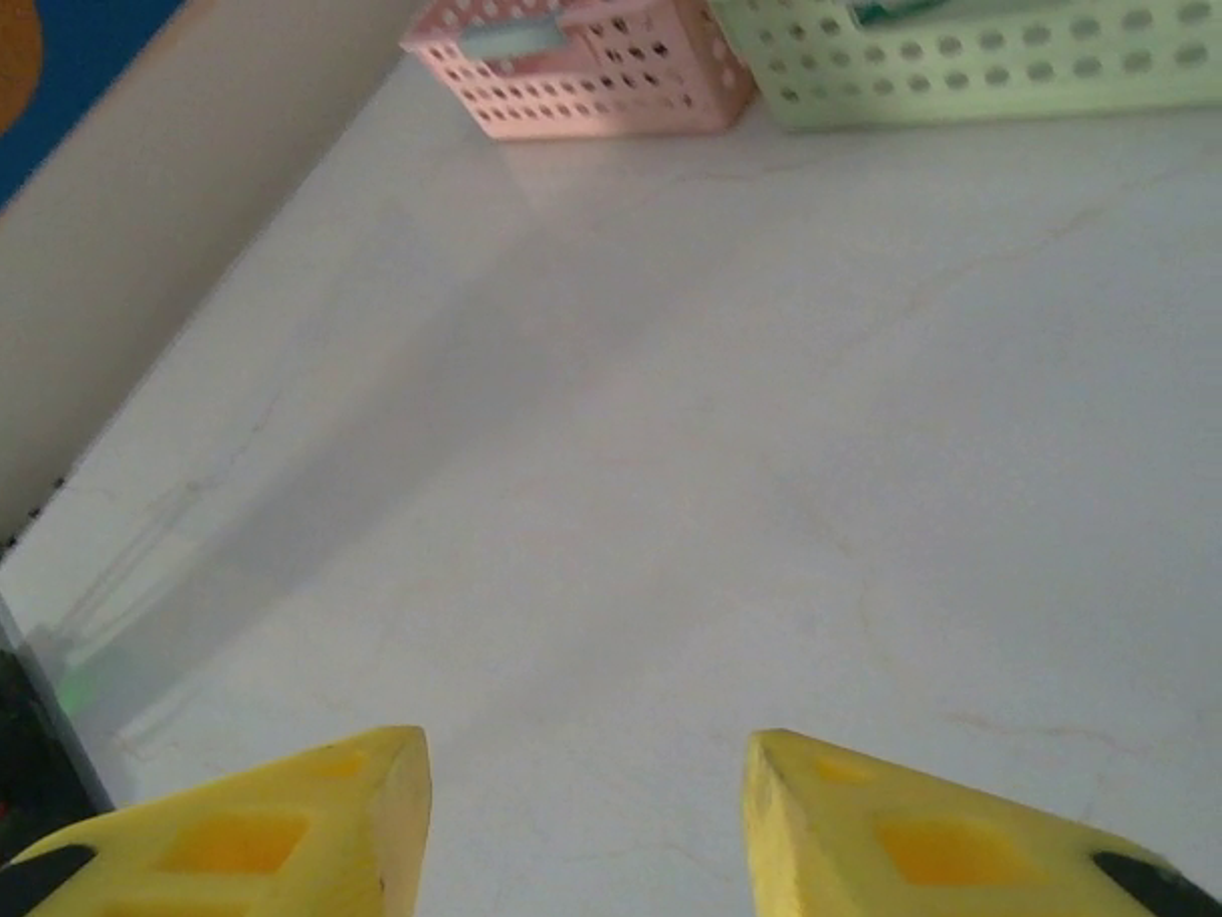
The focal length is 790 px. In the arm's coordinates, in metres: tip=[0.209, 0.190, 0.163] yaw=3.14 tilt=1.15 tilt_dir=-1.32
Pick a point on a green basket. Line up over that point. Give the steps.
Green basket: pixel (955, 59)
Going straight down, the gripper lands at: (869, 910)
Error right in the picture ≈ 0.096 m
Error up in the picture ≈ 0.270 m
Picture right, in the arm's axes = (cos(yaw), sin(yaw)) = (cos(3.14), sin(3.14)) = (-1.000, 0.002)
Picture up, in the arm's axes = (-sin(yaw), cos(yaw)) = (-0.002, -1.000)
Move = error right × picture right + error up × picture up = 0.096 × (-1.000, 0.002) + 0.270 × (-0.002, -1.000) = (-0.097, -0.270) m
New position = tip + move = (0.209, 0.190) + (-0.097, -0.270) = (0.112, -0.080) m
Distance to move = √((-0.097)² + (-0.270)²) = 0.287 m
Lined up before the move (within 0.02 m)? 0.287 ≥ 0.02, so no
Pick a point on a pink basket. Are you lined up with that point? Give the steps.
Pink basket: pixel (541, 69)
Going straight down, the gripper lands at: (869, 910)
Error right in the picture ≈ -0.078 m
Error up in the picture ≈ 0.393 m
Picture right, in the arm's axes = (cos(yaw), sin(yaw)) = (cos(3.14), sin(3.14)) = (-1.000, 0.002)
Picture up, in the arm's axes = (-sin(yaw), cos(yaw)) = (-0.002, -1.000)
Move = error right × picture right + error up × picture up = -0.078 × (-1.000, 0.002) + 0.393 × (-0.002, -1.000) = (0.077, -0.393) m
New position = tip + move = (0.209, 0.190) + (0.077, -0.393) = (0.286, -0.203) m
Distance to move = √(0.077² + (-0.393)²) = 0.400 m
Lined up (within 0.02 m)? 0.400 ≥ 0.02, so no
